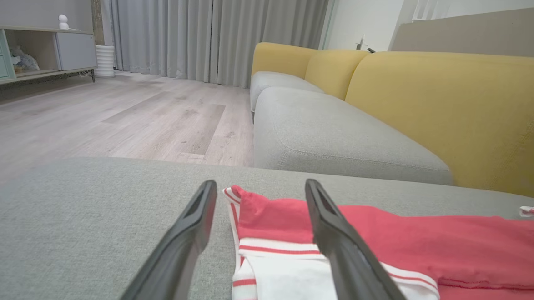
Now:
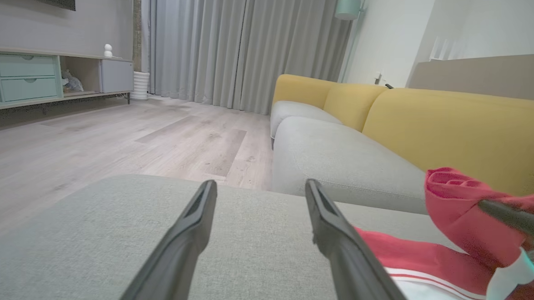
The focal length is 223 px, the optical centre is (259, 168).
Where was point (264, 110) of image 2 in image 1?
[243, 83]
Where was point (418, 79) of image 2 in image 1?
[401, 42]
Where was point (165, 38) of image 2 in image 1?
[128, 6]
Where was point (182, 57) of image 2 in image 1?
[149, 27]
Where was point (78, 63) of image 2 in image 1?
[29, 38]
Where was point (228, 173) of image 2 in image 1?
[207, 151]
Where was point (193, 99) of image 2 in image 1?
[165, 74]
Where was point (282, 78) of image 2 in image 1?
[259, 47]
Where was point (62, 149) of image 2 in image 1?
[18, 136]
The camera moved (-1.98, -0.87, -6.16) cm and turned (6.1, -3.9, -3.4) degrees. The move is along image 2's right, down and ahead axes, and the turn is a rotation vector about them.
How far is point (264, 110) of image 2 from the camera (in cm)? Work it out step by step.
Match in image 1: (243, 83)
Lens distortion: small
Corrected for the turn = (243, 83) rotated by (-6.1, 3.9, 3.4) degrees = (263, 109)
Disparity in x = 263 - 264 = -1 px, too small to triangulate
Depth: about 366.3 cm
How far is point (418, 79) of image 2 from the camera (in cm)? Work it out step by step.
Match in image 1: (401, 42)
Lens distortion: small
Corrected for the turn = (401, 42) rotated by (-6.1, 3.9, 3.4) degrees = (422, 75)
Disparity in x = 422 - 418 = 4 px, too small to triangulate
Depth: about 156.7 cm
